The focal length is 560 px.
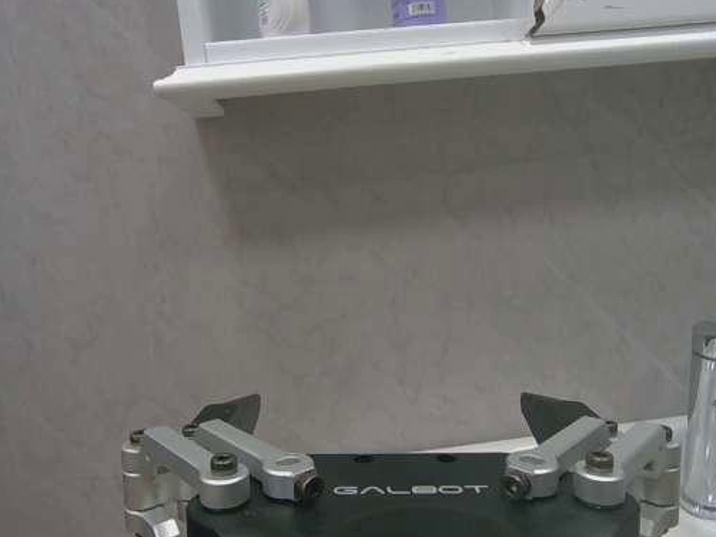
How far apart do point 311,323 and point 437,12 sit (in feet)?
1.022

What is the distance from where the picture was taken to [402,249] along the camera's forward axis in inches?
22.63

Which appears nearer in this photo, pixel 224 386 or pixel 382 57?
pixel 382 57

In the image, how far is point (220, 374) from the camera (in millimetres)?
584

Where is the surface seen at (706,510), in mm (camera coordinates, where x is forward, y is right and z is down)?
(549, 347, 240)

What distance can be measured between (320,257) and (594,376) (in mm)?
323

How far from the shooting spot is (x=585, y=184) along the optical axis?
57.8 centimetres

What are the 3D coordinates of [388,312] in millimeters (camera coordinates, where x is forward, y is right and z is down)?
(583, 33, 45)

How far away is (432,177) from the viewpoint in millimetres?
567

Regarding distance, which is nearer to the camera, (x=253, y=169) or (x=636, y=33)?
(x=636, y=33)

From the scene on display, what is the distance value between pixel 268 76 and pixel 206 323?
262 mm

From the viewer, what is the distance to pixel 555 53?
44.2 centimetres

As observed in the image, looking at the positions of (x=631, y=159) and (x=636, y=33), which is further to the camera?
(x=631, y=159)

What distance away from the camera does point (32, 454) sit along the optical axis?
590 millimetres

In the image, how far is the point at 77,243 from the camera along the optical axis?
1.849 ft

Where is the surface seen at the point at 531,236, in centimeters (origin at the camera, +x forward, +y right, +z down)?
(58.1, 18.0, -3.3)

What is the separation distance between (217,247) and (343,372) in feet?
0.592

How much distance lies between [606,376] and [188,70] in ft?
1.682

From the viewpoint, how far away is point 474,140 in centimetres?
56.4

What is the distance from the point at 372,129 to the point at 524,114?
0.152m

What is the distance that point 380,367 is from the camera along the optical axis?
59.0 centimetres
